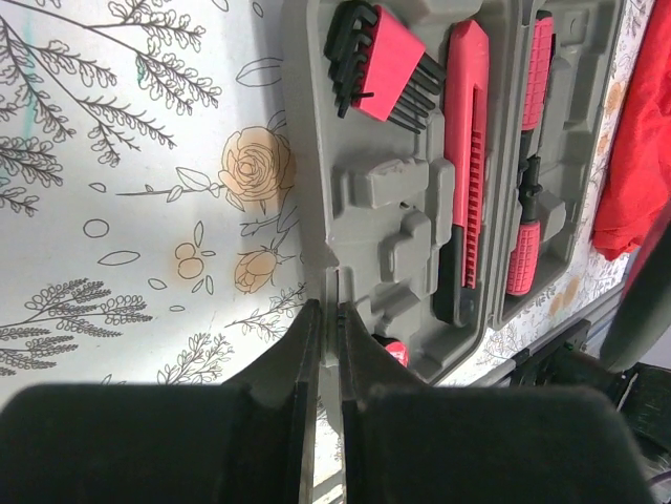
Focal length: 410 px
How far apart are the surface at <249, 373> and the surface at <484, 166> in real space, point to point? I need it in cm.
=> 17.1
Camera distance of the surface at <318, 154>? I need it in cm.
=> 13.5
depth from camera for the surface at <484, 166>
I need it in cm.
=> 20.7
What is the true 3D distance from the surface at <318, 154> to the surface at <372, 209>? I need it in cm.
=> 3.6
How much farther from the camera is the surface at <582, 77> than the surface at <372, 209>? I need it in cm.
=> 10.7
Judge whether the surface at <565, 191> lies more than 59 cm away from the camera.
=> Nope
Is the surface at <650, 180> or is the surface at <249, 373> the farther one from the camera?
=> surface at <650, 180>
